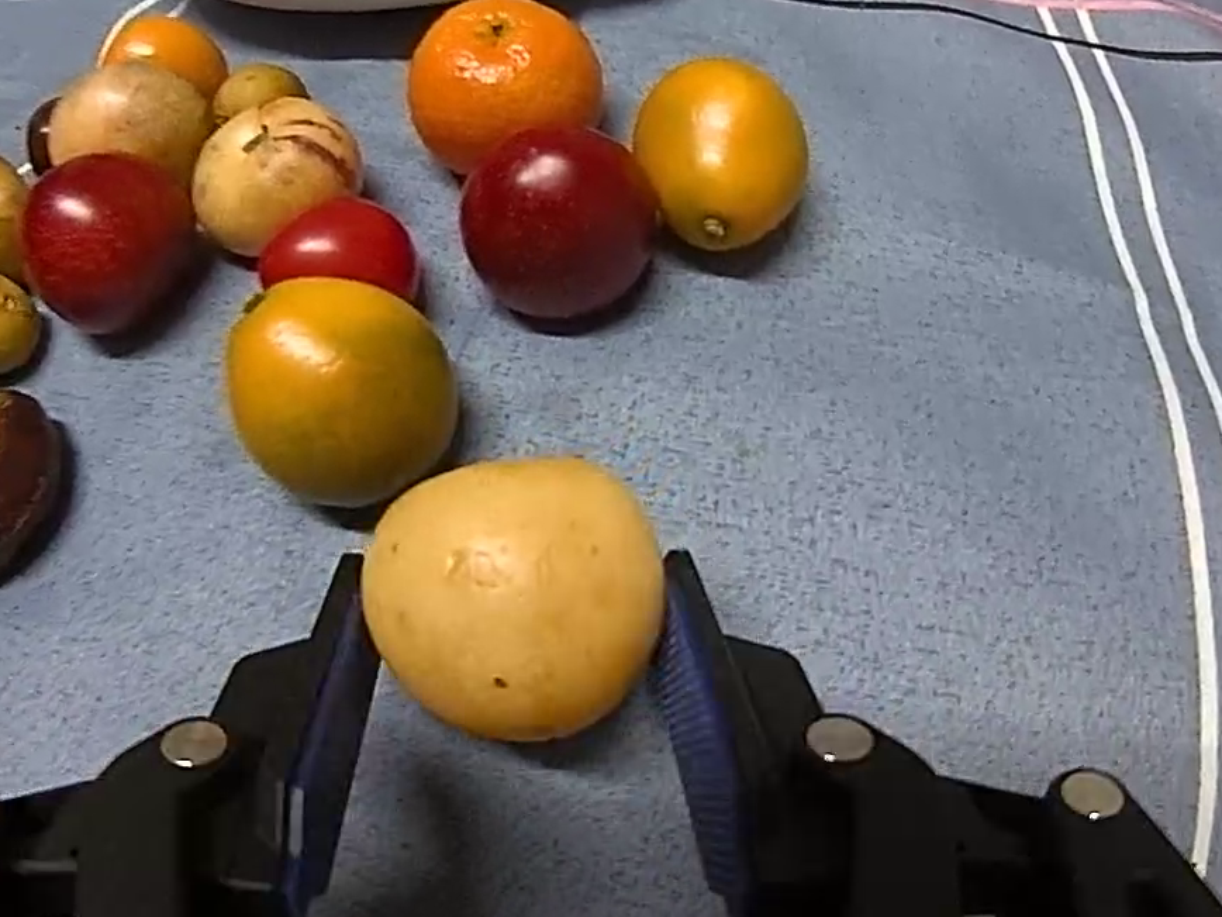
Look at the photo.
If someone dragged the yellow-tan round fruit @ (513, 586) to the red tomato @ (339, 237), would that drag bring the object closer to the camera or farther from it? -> farther
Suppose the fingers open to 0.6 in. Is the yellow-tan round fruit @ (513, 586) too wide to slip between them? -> yes
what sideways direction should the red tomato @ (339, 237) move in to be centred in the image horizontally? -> right
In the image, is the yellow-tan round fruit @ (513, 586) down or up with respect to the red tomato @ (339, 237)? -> down
